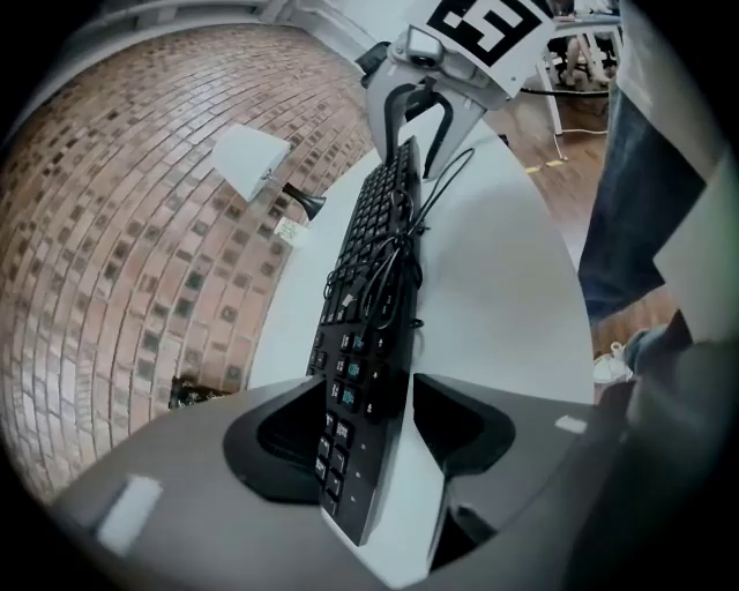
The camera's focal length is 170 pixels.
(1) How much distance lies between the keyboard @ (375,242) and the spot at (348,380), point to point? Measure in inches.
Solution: Looks like 4.3 inches.
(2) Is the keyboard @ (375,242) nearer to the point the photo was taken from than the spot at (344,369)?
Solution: no
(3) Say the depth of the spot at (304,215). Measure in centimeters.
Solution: 62.1 centimeters, roughly.
